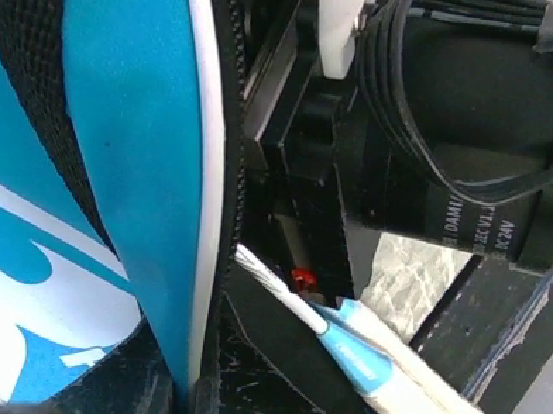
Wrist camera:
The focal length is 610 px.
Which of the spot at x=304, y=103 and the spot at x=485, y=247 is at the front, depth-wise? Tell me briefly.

The spot at x=304, y=103 is the nearer one.

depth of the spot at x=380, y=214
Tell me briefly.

About 136 millimeters from the camera.

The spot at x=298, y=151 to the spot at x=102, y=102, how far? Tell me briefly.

Best guess: 35 millimeters.

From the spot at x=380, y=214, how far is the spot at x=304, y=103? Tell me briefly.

Roughly 41 millimeters in a straight line.

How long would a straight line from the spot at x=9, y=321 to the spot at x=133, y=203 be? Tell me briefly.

I get 172 millimeters.

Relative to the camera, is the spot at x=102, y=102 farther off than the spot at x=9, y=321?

no

